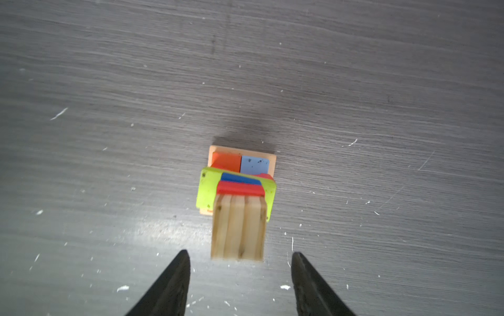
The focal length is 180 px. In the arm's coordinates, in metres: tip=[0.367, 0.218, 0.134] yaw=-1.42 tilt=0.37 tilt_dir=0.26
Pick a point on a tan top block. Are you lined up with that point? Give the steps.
Tan top block: pixel (238, 227)
Where the gripper would land: (241, 253)
Offset right in the picture ~ -0.002 m
Offset up in the picture ~ 0.013 m
Picture right, in the arm's axes = (cos(yaw), sin(yaw)) = (cos(-1.42), sin(-1.42)) = (0.150, -0.989)
Picture up, in the arm's axes = (-sin(yaw), cos(yaw)) = (0.989, 0.150)
Move = offset right * picture right + offset up * picture up = -0.002 * (0.150, -0.989) + 0.013 * (0.989, 0.150) = (0.013, 0.004) m
Goal = tip + move = (0.367, 0.218) + (0.013, 0.004) = (0.380, 0.222) m
Length of the move = sqrt(0.013**2 + 0.004**2) = 0.014 m
Lined up (within 0.02 m)? 0.014 < 0.02, so yes
